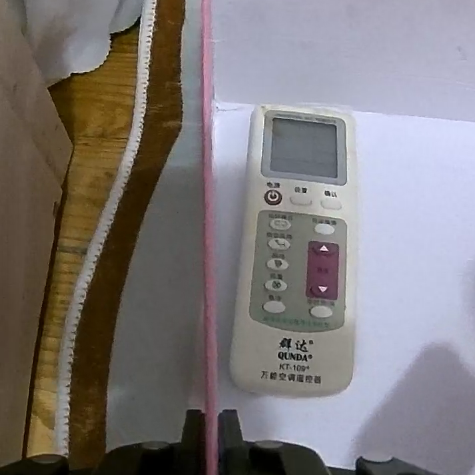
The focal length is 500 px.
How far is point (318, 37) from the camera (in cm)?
20.1
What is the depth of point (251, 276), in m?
0.208
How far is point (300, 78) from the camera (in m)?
0.226
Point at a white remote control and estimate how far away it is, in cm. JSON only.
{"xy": [295, 254], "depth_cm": 21.0}
